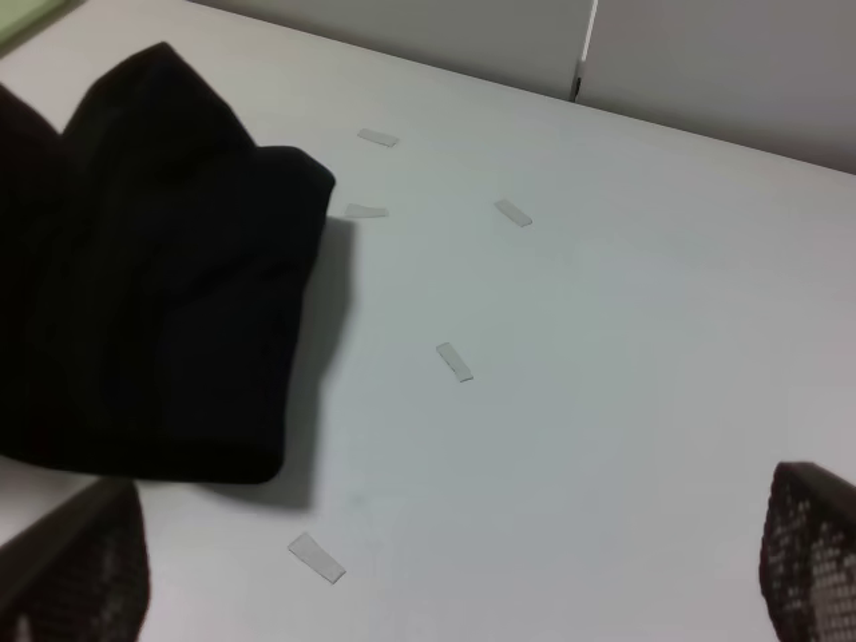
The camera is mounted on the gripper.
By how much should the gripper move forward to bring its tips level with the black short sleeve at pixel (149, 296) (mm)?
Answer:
Approximately 317 mm
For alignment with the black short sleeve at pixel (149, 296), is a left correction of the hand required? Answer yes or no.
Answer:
Yes
